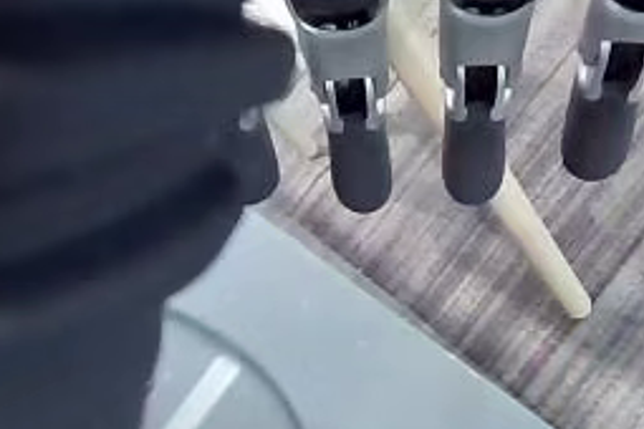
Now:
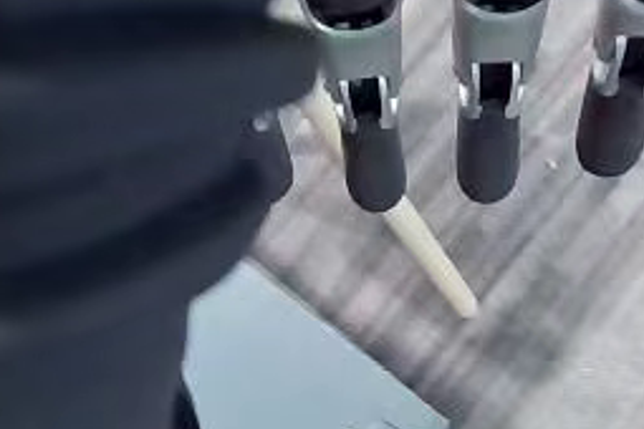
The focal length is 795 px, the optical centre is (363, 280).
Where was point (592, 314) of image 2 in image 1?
out of view
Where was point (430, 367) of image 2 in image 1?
[538, 372]
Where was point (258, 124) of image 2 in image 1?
on the gripper
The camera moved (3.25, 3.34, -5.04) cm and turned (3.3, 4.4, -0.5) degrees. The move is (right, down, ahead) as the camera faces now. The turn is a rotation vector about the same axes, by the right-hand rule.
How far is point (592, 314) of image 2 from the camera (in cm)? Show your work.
Same point in image 1: out of view, so can't triangulate
Estimated depth ≈ 63.4 cm
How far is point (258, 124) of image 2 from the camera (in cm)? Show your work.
Same point in image 1: it moves with the camera, so can't triangulate
Estimated depth ≈ 7.4 cm
